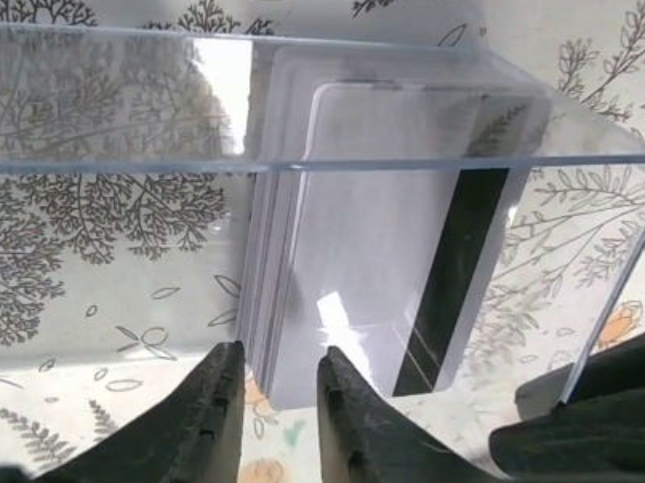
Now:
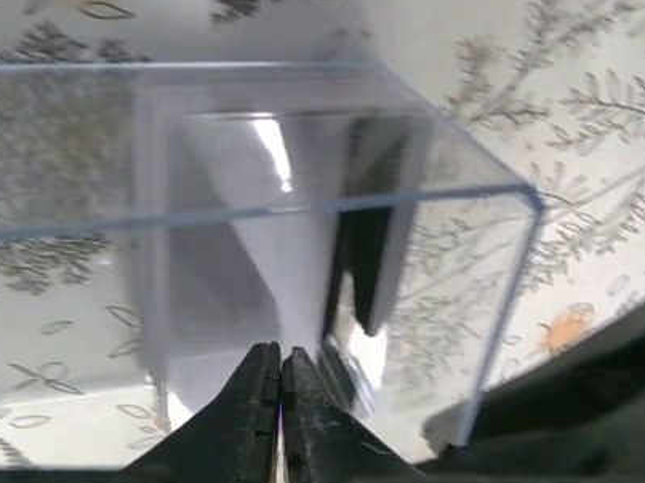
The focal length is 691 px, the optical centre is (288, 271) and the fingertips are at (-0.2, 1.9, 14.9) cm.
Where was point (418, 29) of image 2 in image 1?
[528, 29]
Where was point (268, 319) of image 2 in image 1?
[374, 287]
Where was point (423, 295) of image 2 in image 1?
[496, 283]
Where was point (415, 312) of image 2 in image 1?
[486, 299]
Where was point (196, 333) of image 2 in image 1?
[294, 305]
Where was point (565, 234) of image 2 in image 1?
[626, 232]
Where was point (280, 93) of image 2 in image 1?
[411, 70]
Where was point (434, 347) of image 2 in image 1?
[497, 335]
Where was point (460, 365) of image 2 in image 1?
[519, 354]
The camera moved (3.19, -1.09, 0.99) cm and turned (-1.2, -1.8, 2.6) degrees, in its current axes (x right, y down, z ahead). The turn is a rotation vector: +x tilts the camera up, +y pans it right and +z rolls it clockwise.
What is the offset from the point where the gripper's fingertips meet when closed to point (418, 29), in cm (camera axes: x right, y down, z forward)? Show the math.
Same point in image 1: (528, 29)
Lens distortion: small
Corrected for the turn = (528, 29) rotated by (1.2, 1.8, -2.6) degrees = (543, -2)
Disparity in x = 543 − 418 = 125 px
Pixels from centre = 543 − 288 = 255 px
Depth = (focal length × move right − pixels from centre × move ahead) ÷ disparity = (691 × 3.19 − 255 × 0.99) ÷ 125 = (2204.29 − 252.45) ÷ 125 = 1951.84 ÷ 125 = 15.6 cm
Right of the camera = (x − centre x) × depth ÷ focal length = (418 − 288) × 15.6 ÷ 691 = 2.9 cm
Down from the camera = (y − centre y) × depth ÷ focal length = (29 − 271) × 15.6 ÷ 691 = -5.5 cm
Offset = (right, down, depth) − fingertips = (2.9, -5.5, 15.6) − (-0.2, 1.9, 14.9) = (3.1, -7.4, 0.7) cm
Between the fingers? no
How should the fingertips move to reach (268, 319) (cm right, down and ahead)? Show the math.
Same point in image 1: (374, 287)
Lens distortion: small
Corrected for the turn = (374, 287) rotated by (1.2, 1.8, -2.6) degrees = (396, 268)
Disparity in x = 396 − 268 = 128 px
Pixels from centre = 396 − 288 = 108 px
Depth = (focal length × move right − pixels from centre × move ahead) ÷ disparity = (691 × 3.19 − 108 × 0.99) ÷ 128 = (2204.29 − 106.92) ÷ 128 = 2097.37 ÷ 128 = 16.4 cm
Right of the camera = (x − centre x) × depth ÷ focal length = (268 − 288) × 16.4 ÷ 691 = -0.5 cm
Down from the camera = (y − centre y) × depth ÷ focal length = (319 − 271) × 16.4 ÷ 691 = 1.1 cm
Offset = (right, down, depth) − fingertips = (-0.5, 1.1, 16.4) − (-0.2, 1.9, 14.9) = (-0.3, -0.8, 1.5) cm
Between the fingers? maybe
